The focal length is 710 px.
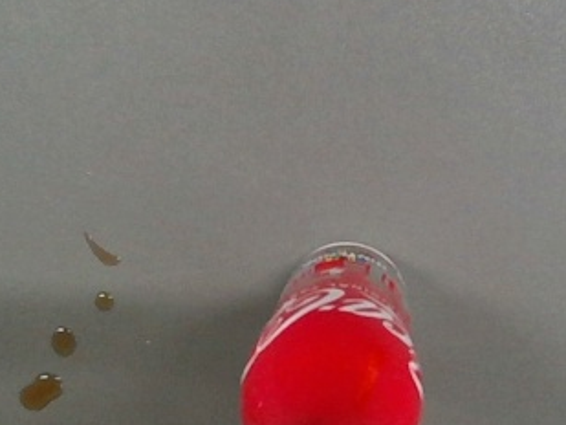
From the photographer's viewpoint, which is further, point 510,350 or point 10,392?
point 10,392

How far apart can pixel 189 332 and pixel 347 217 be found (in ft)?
0.28

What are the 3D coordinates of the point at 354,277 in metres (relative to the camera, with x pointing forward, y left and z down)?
(0.238, -0.024, 0.022)

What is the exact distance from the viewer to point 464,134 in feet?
0.94

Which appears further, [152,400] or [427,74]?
[152,400]

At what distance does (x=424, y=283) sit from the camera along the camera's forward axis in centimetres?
29.5

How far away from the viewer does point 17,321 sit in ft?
1.05

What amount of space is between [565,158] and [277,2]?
0.430ft

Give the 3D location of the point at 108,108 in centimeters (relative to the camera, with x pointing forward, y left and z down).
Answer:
(30.2, 7.0, -4.2)

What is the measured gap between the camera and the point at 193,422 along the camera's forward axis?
1.036 ft

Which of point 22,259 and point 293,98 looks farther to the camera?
point 22,259

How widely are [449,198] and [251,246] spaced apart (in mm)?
85

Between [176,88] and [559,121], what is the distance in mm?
155

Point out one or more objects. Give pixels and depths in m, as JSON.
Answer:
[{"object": "coke bottle", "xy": [332, 394], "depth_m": 0.163}]

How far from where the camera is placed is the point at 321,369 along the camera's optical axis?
16.9cm

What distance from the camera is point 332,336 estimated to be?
0.18 metres

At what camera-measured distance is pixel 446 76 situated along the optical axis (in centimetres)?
28.4

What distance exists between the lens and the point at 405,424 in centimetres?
17.3
